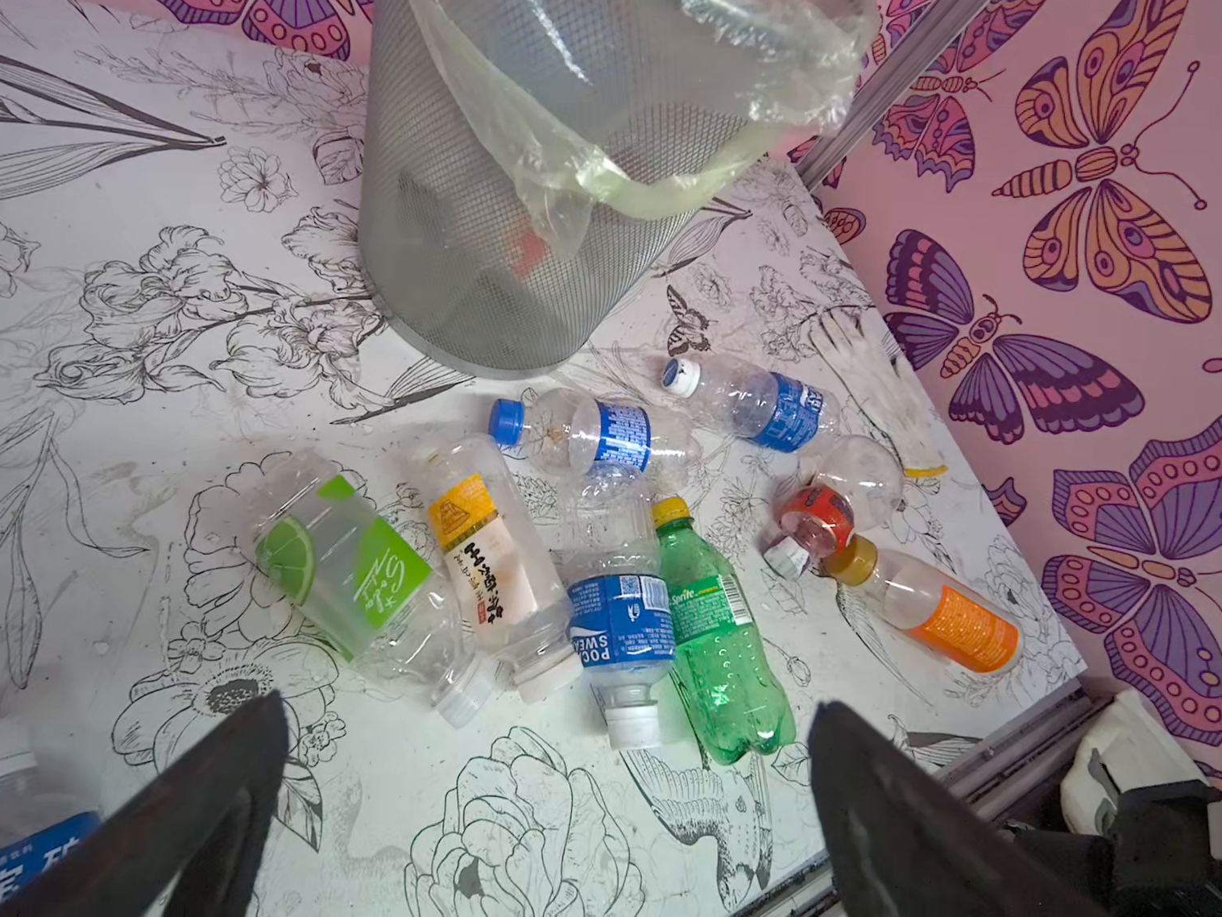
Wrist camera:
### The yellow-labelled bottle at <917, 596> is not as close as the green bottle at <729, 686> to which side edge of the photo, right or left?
left

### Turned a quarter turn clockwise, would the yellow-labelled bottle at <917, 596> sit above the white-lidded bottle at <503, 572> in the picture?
no

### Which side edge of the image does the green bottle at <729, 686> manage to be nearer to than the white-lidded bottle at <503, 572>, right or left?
right

